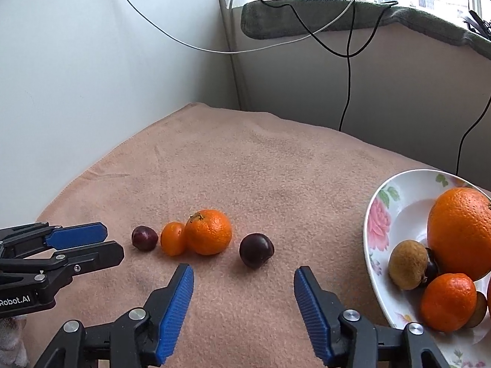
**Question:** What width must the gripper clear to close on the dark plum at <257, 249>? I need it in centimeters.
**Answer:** 2.5 cm

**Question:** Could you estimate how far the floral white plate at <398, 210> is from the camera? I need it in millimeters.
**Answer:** 158 mm

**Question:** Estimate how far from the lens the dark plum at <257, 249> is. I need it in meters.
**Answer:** 0.160 m

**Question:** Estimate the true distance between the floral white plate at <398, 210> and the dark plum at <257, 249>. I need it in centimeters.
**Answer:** 11.9 cm

